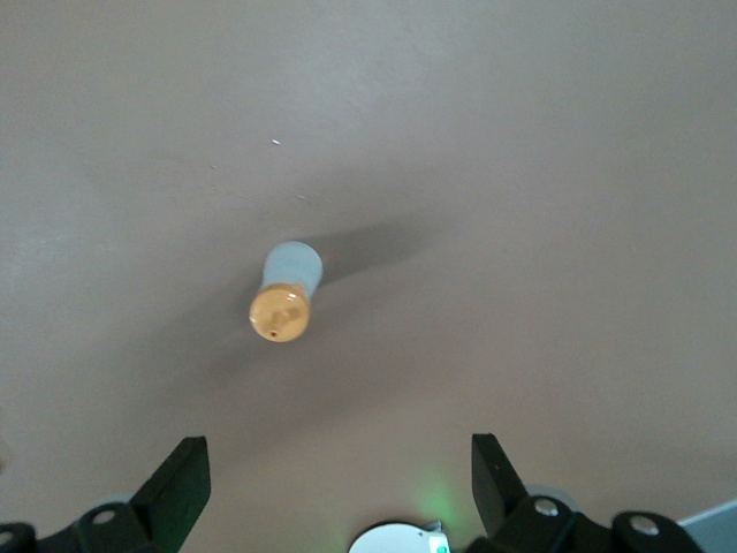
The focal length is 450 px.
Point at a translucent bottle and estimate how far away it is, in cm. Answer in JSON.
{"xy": [293, 267], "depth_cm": 48.8}
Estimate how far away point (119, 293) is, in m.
0.56
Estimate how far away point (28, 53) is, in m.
0.47
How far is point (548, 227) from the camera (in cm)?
57.4
